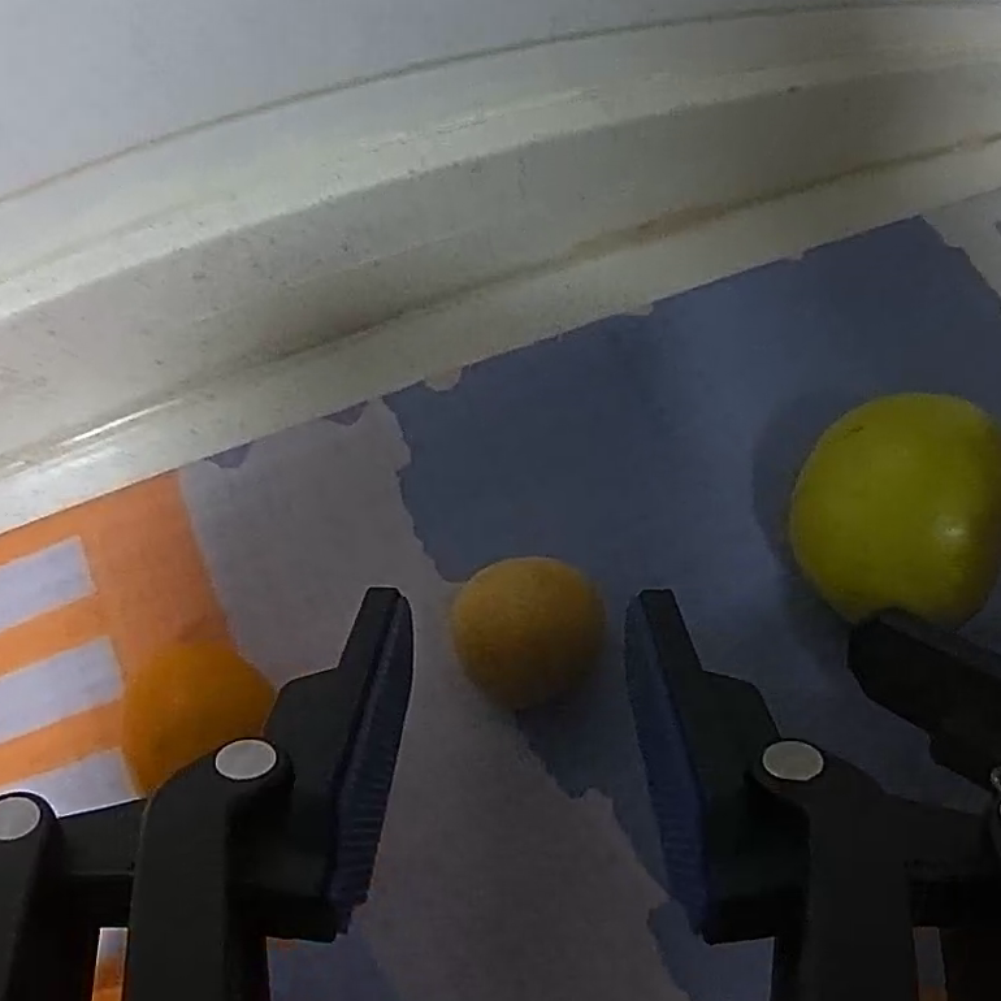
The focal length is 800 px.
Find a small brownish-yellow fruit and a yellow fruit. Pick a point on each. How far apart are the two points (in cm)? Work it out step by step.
Small brownish-yellow fruit: at (529, 619), depth ≈ 13.1 cm
Yellow fruit: at (905, 497), depth ≈ 12.6 cm
Difference across the image ≈ 6.8 cm
Depth difference = 13.1 − 12.6 = 0.5 cm
Distance = √(difference across the image² + depth difference²) = √(6.8² + 0.5²) = 6.8 cm
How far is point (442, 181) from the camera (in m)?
0.184
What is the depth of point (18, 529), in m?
0.154
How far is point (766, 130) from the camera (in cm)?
22.5
